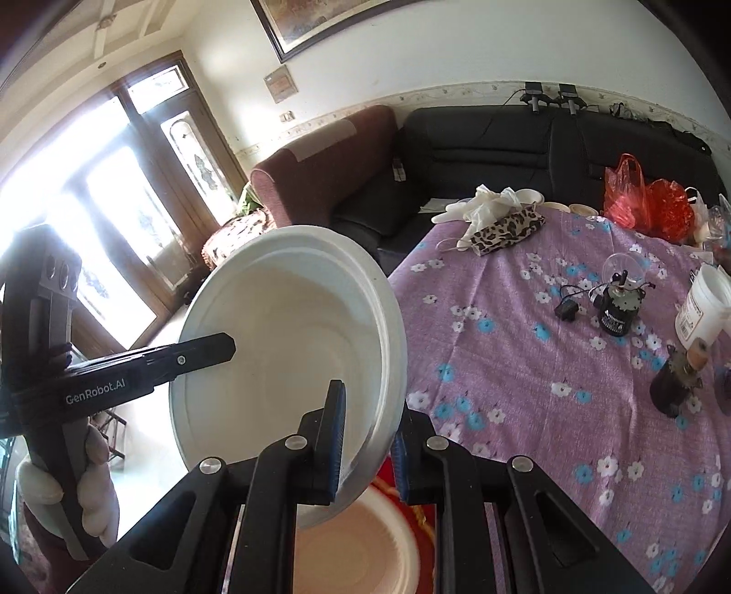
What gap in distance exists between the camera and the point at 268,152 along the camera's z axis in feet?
7.902

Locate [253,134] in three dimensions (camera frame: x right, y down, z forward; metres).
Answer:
(-1.093, -1.850, 2.274)

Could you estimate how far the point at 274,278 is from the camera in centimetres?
16.0

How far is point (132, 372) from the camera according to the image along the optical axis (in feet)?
0.295

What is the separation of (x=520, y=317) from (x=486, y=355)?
80mm

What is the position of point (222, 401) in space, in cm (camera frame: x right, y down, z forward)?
(-8.9, 5.5, 15.9)

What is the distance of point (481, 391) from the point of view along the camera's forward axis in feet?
0.980

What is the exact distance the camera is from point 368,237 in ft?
4.166

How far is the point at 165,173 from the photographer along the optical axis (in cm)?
206.3

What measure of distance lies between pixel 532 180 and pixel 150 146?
10.443ft

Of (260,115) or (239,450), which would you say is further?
(260,115)

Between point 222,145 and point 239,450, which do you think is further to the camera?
point 222,145

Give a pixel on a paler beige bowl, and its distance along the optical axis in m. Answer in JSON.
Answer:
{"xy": [360, 543], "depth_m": 0.153}

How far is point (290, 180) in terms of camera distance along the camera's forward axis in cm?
110.5

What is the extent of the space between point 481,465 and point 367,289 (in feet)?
0.256

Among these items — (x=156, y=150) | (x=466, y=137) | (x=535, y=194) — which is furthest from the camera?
(x=156, y=150)

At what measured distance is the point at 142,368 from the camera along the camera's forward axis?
0.098 m

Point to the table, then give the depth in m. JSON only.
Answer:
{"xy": [525, 389], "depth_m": 0.279}

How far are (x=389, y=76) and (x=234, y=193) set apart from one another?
88.34 inches
